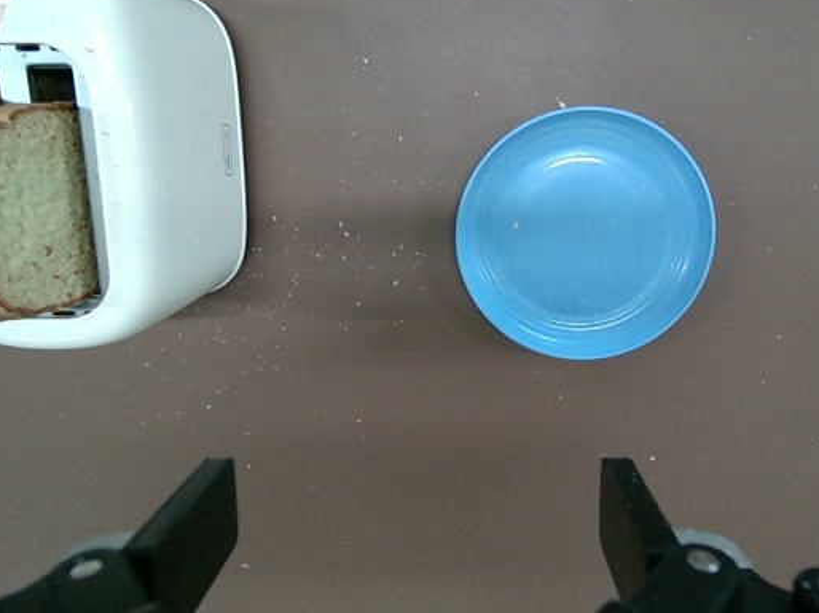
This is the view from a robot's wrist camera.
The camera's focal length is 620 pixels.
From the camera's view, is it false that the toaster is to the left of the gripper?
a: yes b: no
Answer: b: no
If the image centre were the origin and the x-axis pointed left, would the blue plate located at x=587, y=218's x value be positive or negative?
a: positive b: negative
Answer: b: negative
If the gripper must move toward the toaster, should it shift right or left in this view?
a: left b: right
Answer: a: left
